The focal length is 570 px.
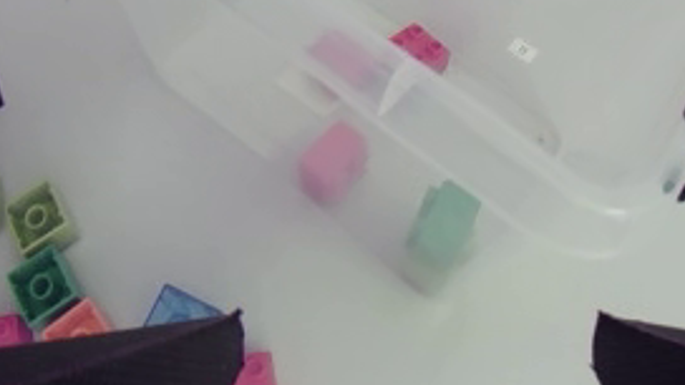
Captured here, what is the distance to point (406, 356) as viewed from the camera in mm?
277

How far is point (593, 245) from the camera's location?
123 mm

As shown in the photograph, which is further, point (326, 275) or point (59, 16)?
point (59, 16)

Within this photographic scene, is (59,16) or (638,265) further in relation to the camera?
(59,16)

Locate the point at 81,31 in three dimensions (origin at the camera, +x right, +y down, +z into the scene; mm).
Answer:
(-183, -108, 356)

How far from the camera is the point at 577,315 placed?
28.8 centimetres

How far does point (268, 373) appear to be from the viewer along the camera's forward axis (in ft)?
0.823

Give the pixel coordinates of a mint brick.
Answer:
[441, 232]

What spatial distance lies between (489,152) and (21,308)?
24.4 centimetres

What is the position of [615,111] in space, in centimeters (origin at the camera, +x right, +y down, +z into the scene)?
(15.0, -4.5, 28.8)

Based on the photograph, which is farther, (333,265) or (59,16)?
(59,16)

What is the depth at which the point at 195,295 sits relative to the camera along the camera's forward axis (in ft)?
0.935

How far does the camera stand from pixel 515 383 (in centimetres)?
27.2

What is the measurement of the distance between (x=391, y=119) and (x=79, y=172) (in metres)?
0.240

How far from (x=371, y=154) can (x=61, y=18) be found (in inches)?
11.10

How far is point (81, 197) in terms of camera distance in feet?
0.998

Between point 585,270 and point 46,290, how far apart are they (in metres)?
0.293

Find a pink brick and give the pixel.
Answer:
(331,162)

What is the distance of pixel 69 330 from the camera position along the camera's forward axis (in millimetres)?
253
